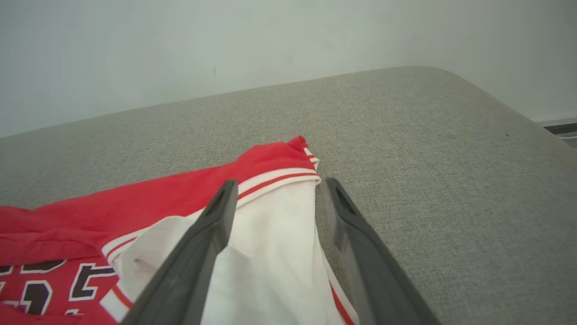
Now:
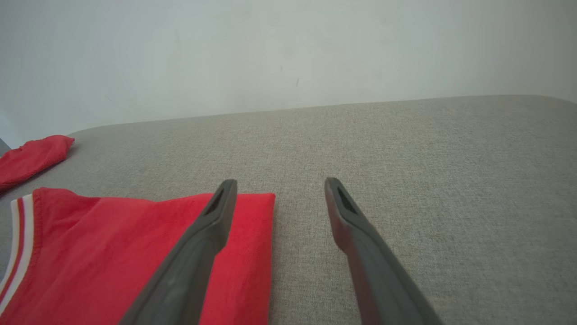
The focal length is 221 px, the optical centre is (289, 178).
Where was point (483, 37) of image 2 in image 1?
[370, 16]
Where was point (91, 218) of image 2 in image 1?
out of view
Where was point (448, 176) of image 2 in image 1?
[311, 139]
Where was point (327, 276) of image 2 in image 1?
hidden
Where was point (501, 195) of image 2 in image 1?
[347, 148]
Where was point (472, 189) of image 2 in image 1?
[326, 147]
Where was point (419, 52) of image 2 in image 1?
[318, 34]
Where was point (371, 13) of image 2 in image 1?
out of view
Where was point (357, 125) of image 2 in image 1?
[252, 105]
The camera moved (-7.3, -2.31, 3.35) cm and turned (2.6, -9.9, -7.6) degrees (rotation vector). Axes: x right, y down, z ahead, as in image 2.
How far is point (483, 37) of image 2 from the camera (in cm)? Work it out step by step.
Match in image 1: (370, 16)
Lens distortion: too large to triangulate
Depth ~ 37.8 cm
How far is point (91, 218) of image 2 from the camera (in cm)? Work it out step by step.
Match in image 1: out of view, so can't triangulate
Depth ~ 17.4 cm
